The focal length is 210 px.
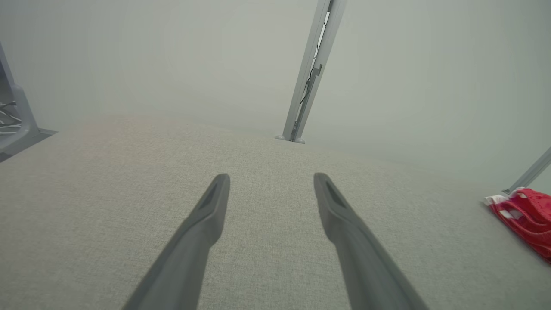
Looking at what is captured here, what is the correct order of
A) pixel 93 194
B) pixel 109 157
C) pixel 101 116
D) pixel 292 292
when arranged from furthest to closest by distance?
pixel 101 116 → pixel 109 157 → pixel 93 194 → pixel 292 292

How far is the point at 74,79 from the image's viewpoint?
0.655m

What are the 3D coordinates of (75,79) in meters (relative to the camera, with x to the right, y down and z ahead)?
(-0.632, -0.221, 0.657)

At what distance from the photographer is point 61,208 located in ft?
0.711

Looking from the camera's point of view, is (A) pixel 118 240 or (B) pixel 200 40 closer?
(A) pixel 118 240

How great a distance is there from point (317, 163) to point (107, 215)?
12.53 inches

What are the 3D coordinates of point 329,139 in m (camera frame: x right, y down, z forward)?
(0.203, -0.031, 0.767)

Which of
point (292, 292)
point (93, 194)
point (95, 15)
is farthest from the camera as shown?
point (95, 15)

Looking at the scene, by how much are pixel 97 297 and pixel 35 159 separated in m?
0.237

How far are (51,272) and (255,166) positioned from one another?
0.820 feet

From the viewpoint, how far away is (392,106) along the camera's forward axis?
0.689m

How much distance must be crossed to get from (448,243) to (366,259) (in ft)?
1.083

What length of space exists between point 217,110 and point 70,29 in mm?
459

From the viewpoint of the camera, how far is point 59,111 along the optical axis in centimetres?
71.9

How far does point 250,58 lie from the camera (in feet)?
2.035

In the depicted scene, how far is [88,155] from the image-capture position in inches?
11.77

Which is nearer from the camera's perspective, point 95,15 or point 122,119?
point 122,119

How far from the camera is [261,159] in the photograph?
371 millimetres

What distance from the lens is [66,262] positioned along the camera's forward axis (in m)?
0.174

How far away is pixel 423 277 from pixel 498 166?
889mm

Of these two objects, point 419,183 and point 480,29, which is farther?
point 480,29

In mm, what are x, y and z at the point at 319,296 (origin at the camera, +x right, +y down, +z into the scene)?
(43, 139, 196)

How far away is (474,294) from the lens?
0.749ft
